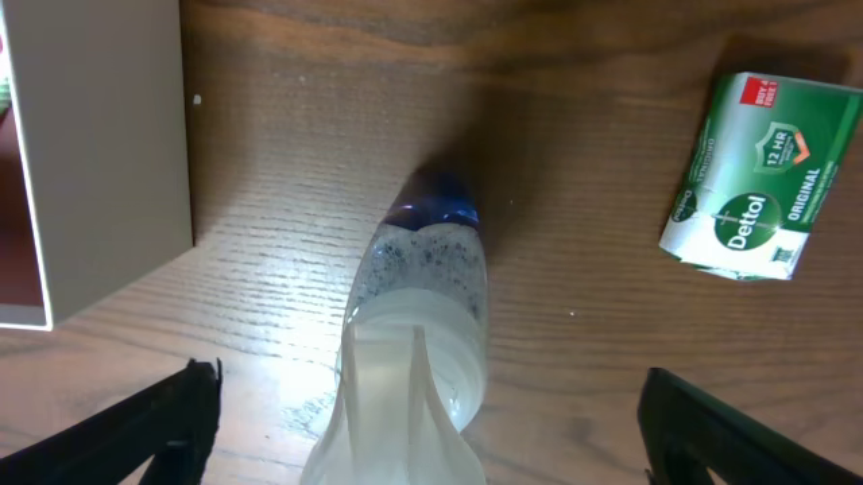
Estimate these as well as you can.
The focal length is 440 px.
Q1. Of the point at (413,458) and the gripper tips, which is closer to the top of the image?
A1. The gripper tips.

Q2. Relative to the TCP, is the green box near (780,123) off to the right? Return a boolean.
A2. True

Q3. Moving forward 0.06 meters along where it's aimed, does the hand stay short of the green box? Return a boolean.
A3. True

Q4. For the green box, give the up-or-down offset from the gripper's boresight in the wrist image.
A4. Up: 0.040 meters.

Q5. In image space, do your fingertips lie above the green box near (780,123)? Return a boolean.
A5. False.

